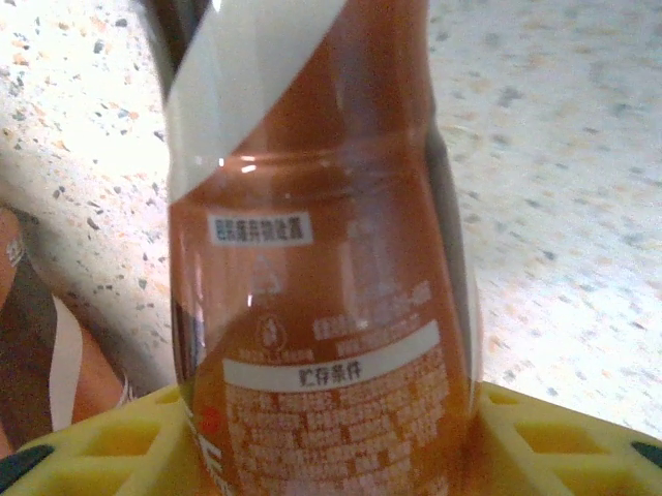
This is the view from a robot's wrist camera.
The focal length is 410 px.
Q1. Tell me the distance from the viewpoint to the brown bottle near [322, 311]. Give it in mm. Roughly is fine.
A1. 56 mm

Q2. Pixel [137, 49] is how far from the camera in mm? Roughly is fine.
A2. 90 mm

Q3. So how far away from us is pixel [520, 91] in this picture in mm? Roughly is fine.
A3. 90 mm

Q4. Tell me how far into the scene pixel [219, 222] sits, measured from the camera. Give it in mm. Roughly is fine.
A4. 57 mm

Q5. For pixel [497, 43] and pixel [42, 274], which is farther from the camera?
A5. pixel [42, 274]

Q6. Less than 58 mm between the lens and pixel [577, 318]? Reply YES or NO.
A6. NO

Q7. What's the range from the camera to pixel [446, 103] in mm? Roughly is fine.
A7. 93 mm

